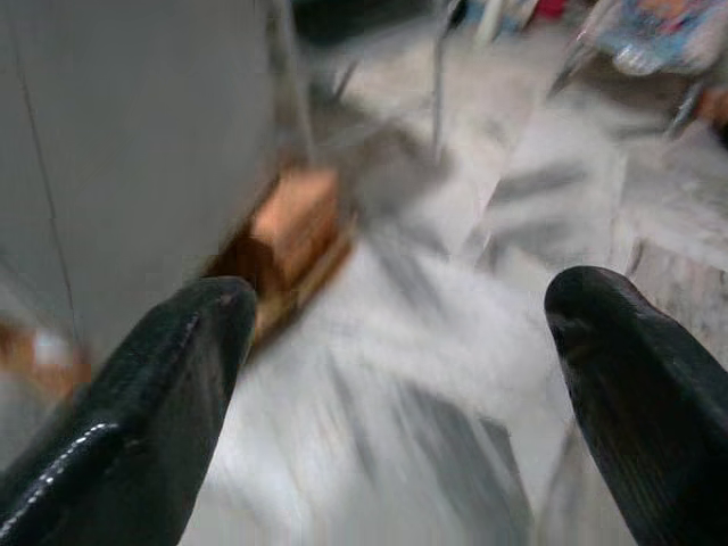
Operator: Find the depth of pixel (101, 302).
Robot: 52.8 centimeters
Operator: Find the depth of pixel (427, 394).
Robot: 84.8 centimeters
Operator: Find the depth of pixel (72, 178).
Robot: 43.9 centimeters
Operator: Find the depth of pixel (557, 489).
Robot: 77.3 centimeters
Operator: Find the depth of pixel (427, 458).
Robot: 78.2 centimeters
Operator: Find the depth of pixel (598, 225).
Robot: 115.3 centimeters
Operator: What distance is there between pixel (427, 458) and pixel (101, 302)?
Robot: 55.2 centimeters
